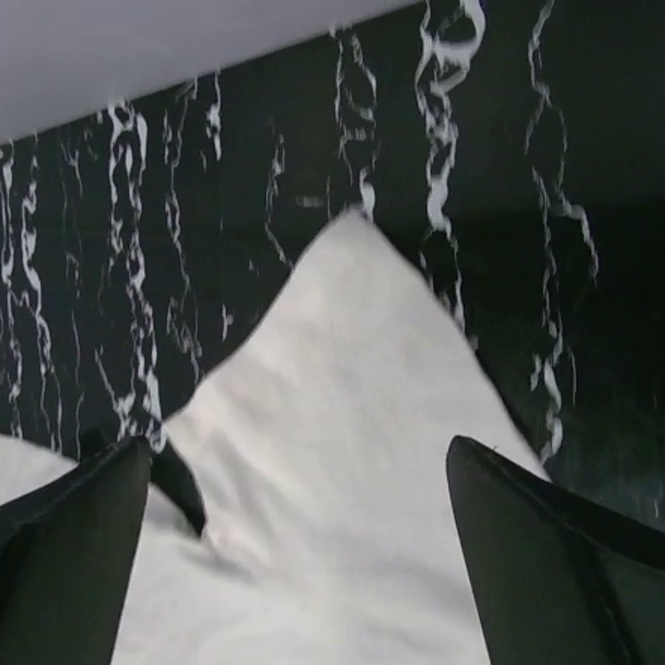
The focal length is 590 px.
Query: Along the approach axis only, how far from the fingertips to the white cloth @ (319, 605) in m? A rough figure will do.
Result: About 0.02 m.
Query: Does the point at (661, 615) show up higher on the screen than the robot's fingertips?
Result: No.
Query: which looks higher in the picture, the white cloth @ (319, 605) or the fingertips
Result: The fingertips.
